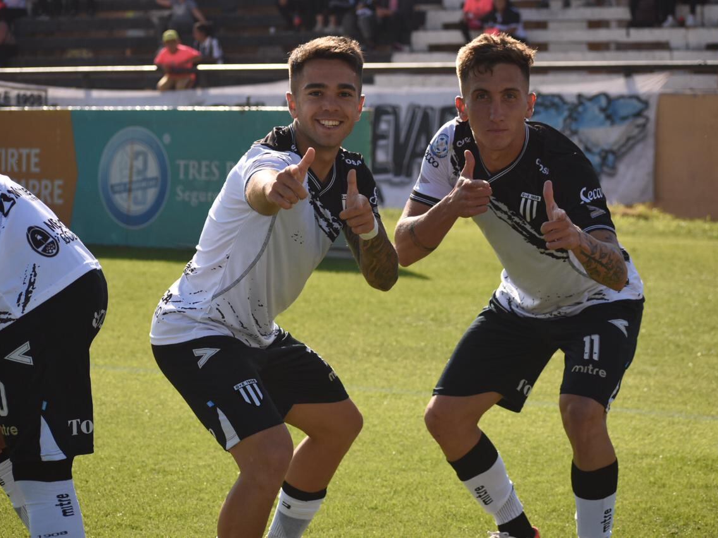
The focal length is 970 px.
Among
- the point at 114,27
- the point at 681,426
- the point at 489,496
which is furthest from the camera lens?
the point at 114,27

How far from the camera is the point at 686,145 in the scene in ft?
47.0

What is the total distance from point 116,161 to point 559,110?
6813mm

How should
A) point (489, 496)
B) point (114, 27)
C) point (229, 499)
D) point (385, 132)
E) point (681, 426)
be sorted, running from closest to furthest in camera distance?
1. point (229, 499)
2. point (489, 496)
3. point (681, 426)
4. point (385, 132)
5. point (114, 27)

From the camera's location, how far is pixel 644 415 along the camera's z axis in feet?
21.6

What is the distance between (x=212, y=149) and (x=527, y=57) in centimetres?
813

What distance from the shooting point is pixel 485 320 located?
486cm

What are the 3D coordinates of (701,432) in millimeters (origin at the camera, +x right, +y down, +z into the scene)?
(2186, 1047, 6176)

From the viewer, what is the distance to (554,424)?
637 cm

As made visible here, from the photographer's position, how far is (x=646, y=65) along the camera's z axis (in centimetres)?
1383

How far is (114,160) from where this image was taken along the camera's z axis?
12672mm

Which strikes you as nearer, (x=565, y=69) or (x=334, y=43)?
(x=334, y=43)

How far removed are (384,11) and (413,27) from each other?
44.7 inches

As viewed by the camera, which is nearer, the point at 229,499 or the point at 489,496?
the point at 229,499

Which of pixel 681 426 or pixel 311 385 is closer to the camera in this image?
pixel 311 385

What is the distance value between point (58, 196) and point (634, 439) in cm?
921

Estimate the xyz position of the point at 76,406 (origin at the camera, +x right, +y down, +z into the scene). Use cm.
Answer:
(-103, 50, 353)

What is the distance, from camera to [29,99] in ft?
57.2

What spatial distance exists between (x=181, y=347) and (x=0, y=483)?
1012 millimetres

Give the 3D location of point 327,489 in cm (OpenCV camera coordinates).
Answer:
(-16, 116, 507)

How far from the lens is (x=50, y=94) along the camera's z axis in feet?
56.4

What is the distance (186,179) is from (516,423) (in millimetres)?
7055

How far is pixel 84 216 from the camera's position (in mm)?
12867
